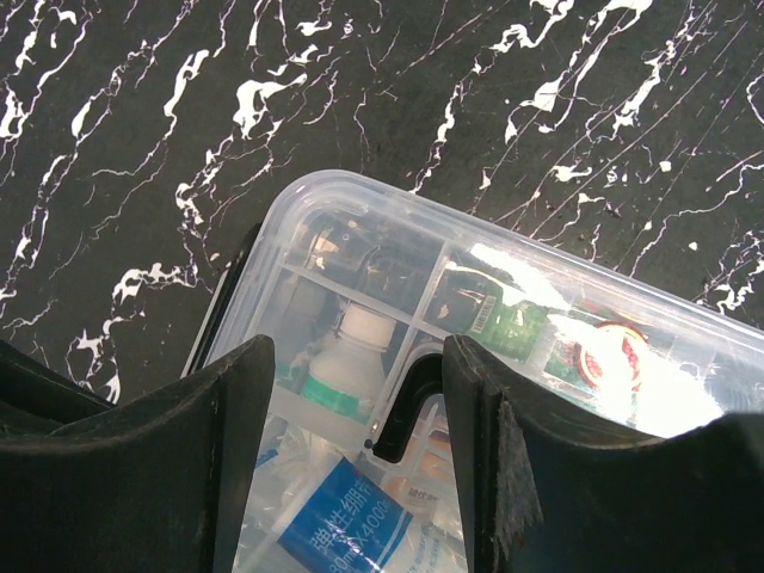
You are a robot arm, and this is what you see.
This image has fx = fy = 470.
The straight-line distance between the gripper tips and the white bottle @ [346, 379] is two centimetres.
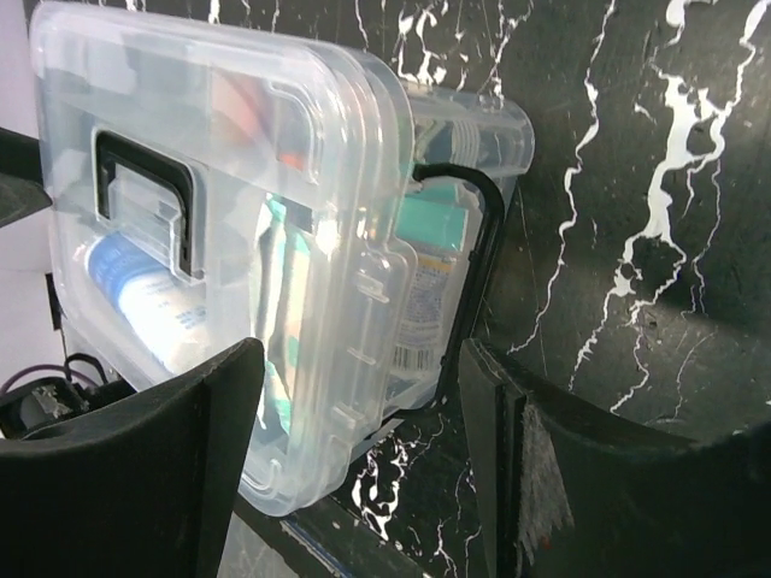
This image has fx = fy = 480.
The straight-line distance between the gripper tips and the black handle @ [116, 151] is fourteen centimetres.
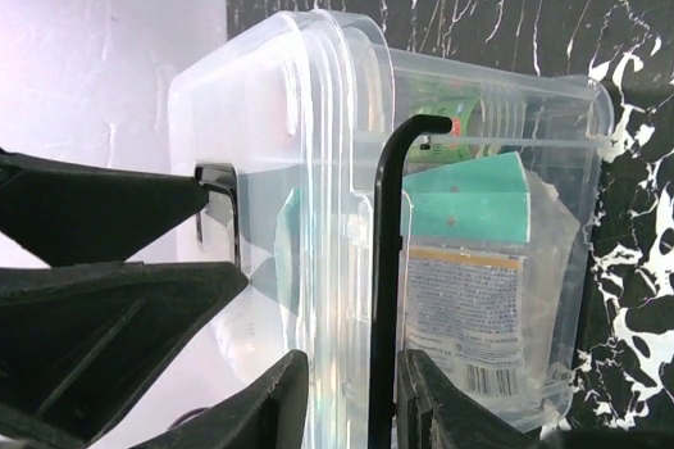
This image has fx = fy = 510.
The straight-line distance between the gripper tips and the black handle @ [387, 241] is four centimetres.
